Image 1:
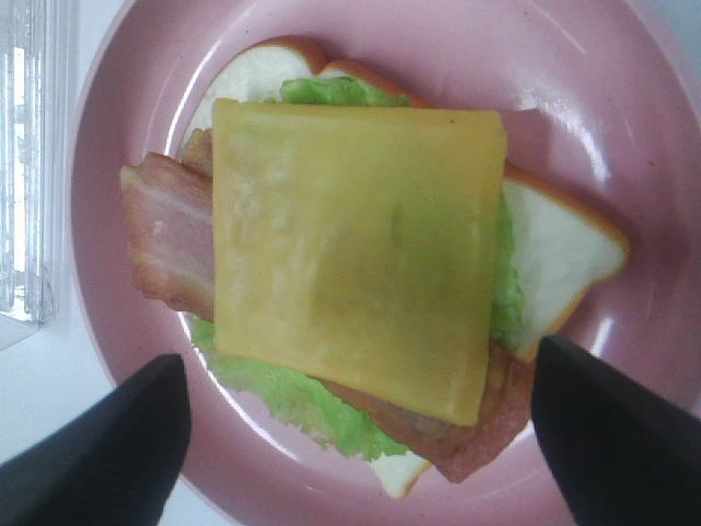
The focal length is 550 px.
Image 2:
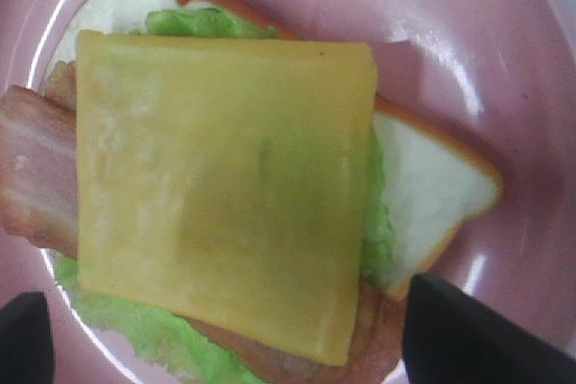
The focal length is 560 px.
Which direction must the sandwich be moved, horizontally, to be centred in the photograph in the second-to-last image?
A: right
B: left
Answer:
B
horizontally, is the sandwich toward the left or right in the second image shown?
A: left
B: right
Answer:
B
